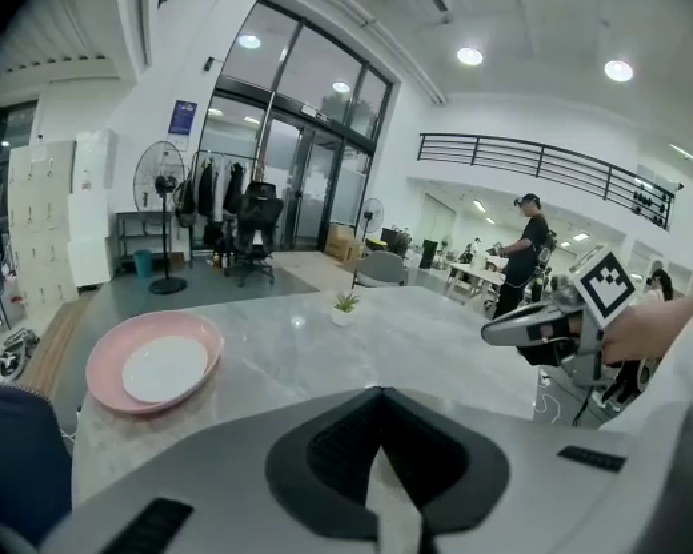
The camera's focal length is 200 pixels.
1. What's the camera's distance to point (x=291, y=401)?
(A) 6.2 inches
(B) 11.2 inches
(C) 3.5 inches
(B)
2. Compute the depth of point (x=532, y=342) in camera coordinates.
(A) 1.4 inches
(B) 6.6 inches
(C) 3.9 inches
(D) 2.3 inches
(B)
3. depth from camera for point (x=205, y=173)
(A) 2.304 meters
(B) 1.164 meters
(A)
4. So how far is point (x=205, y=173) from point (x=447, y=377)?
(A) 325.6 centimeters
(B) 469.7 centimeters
(A)
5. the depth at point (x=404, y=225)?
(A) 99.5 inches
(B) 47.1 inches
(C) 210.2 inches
(C)
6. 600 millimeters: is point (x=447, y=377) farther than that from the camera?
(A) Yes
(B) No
(B)
